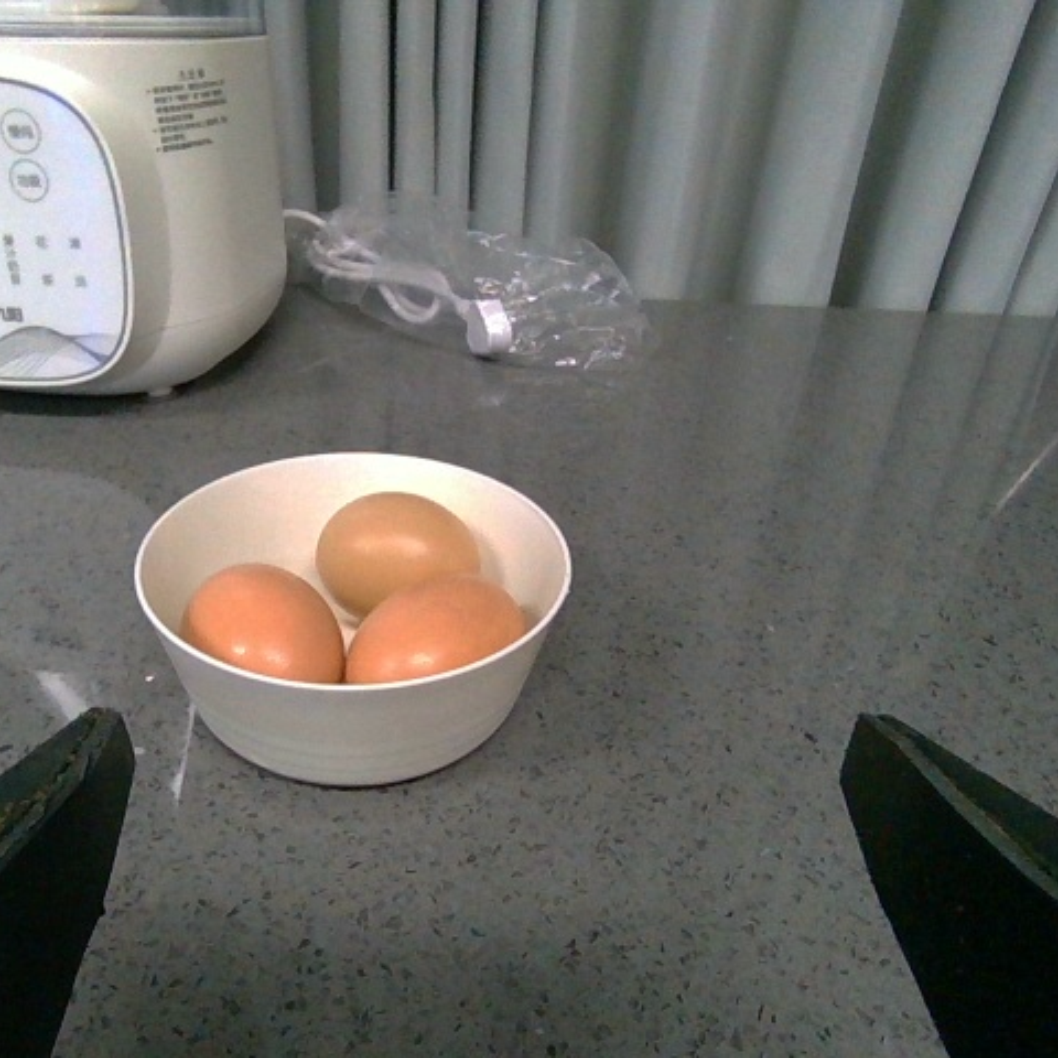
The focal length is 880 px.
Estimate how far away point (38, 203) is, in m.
0.368
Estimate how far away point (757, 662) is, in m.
0.281
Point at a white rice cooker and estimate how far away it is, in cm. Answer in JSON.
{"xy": [42, 186], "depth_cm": 36.4}
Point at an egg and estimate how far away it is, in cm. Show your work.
Position in the image: (254, 616)
Edge pixels: (194, 595), (343, 645)
Span in pixels = sqrt((343 - 194)^2 + (645 - 595)^2) = 157 px
True span: about 4.2 cm
Depth = focal length * true span / span in pixels = 880 * 4.2 / 157 = 23.5 cm
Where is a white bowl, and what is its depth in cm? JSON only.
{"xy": [318, 732], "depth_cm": 20.7}
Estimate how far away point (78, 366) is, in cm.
40.5
